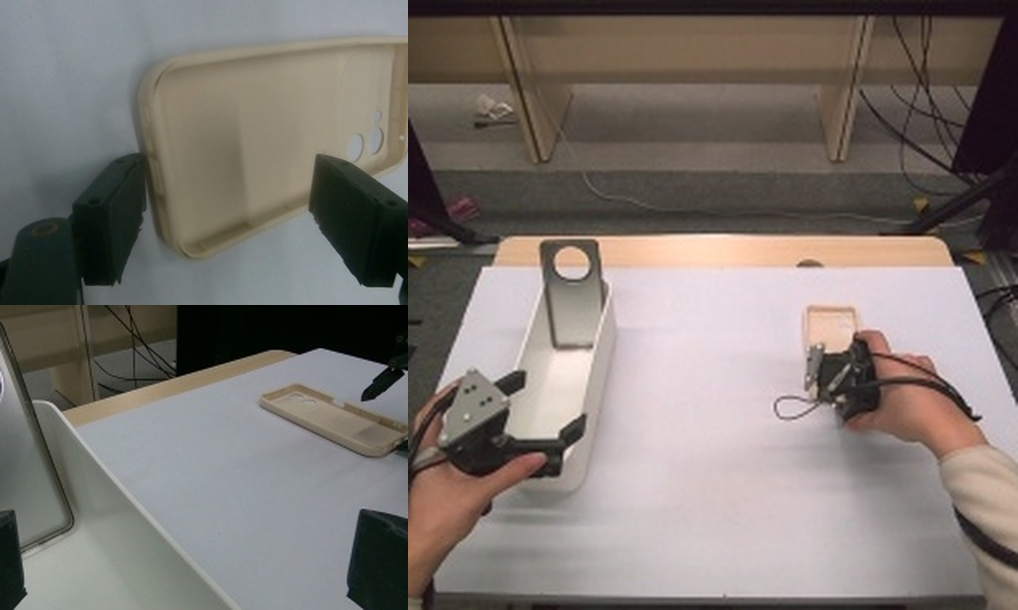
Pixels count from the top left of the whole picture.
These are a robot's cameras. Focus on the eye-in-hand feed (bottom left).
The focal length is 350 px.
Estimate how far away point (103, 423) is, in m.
0.439
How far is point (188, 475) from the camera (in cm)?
34.7
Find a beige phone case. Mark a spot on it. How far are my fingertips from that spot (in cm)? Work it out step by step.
Where the fingertips would meet: pixel (186, 521), depth ≈ 11.4 cm
Beige phone case: pixel (336, 418), depth ≈ 42.8 cm
Forward = object depth - fingertip depth = 42.8 - 11.4 = 31.4 cm
Right of the fingertips ≈ 21.2 cm
Down from the fingertips ≈ -10.6 cm
Total distance = sqrt(forward^2 + right^2 + down^2) = sqrt(31.4^2 + 21.2^2 + (-10.6)^2) = 39.3 cm
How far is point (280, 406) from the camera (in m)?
0.437
